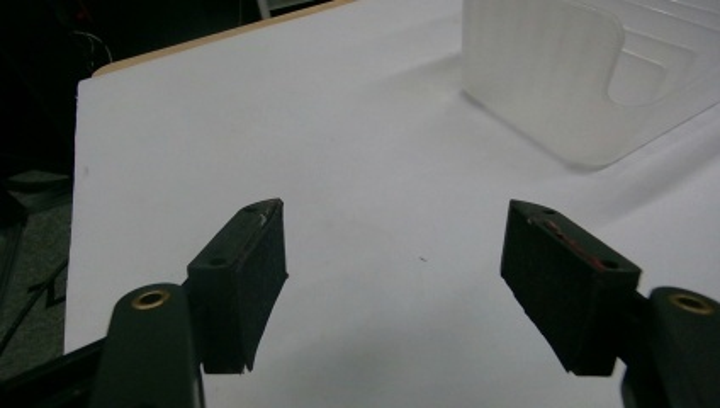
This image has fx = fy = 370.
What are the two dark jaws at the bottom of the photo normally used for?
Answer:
Gripping and holding objects
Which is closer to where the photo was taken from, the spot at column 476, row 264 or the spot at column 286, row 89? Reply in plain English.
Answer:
That's the spot at column 476, row 264.
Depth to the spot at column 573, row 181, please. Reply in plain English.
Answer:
I'd estimate 23 cm.
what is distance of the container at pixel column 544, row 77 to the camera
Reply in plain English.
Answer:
The camera is 22 cm from the container at pixel column 544, row 77.
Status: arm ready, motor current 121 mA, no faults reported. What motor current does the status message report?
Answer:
The reported motor current is 121 mA.
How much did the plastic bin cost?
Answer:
Can't tell from the photo
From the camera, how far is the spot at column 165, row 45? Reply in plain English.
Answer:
The spot at column 165, row 45 sits about 152 cm away.
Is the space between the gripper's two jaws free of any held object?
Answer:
Yes, the gripper isn't holding anything.
